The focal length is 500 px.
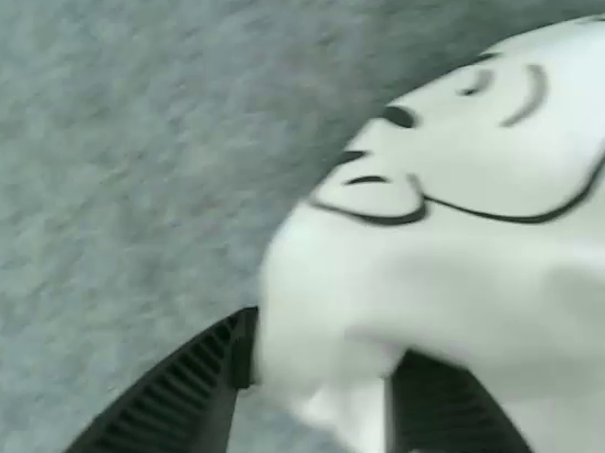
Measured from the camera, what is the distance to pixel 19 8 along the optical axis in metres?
0.232

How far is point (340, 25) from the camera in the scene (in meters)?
0.210

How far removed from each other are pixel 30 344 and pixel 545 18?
0.256m

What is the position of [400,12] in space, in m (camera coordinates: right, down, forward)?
(0.040, -0.087, 0.207)

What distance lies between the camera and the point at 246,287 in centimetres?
20.9

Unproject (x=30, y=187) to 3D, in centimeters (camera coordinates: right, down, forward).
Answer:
(-12.4, -1.8, 22.6)

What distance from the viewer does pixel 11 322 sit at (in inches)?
8.81

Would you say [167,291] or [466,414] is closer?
[466,414]

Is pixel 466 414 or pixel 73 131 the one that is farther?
pixel 73 131

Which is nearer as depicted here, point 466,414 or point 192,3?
point 466,414

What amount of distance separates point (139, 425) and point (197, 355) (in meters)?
0.025

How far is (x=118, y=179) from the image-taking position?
22.0 centimetres

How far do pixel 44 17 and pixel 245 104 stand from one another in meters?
0.106

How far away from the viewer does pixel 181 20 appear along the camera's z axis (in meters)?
0.220

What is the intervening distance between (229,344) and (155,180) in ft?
0.400

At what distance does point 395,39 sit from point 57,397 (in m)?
0.212

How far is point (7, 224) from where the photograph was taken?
0.745 feet

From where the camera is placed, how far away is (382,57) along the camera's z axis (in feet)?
0.678

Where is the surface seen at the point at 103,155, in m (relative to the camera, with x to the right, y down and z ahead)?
(-0.089, -0.031, 0.221)

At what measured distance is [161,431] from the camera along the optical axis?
87 mm

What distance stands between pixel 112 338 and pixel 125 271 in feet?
0.099
